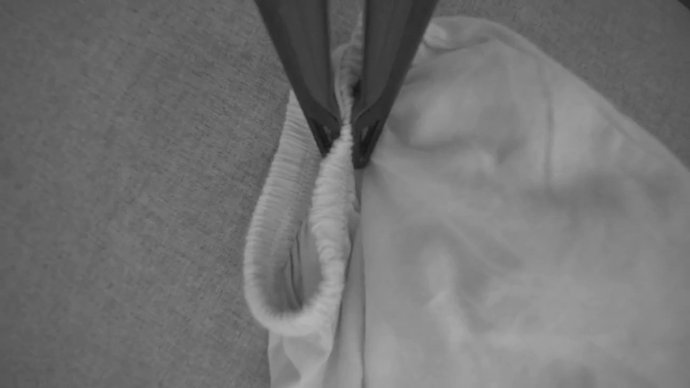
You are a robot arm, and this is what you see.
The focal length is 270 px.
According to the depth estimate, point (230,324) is 11.4 centimeters from the camera.
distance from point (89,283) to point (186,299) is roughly 4.9 centimeters
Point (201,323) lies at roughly 11.5 centimeters from the camera.
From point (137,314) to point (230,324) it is 4.4 centimeters.
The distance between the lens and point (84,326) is 12.0 centimeters.
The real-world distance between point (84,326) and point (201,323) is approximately 6.1 centimeters.
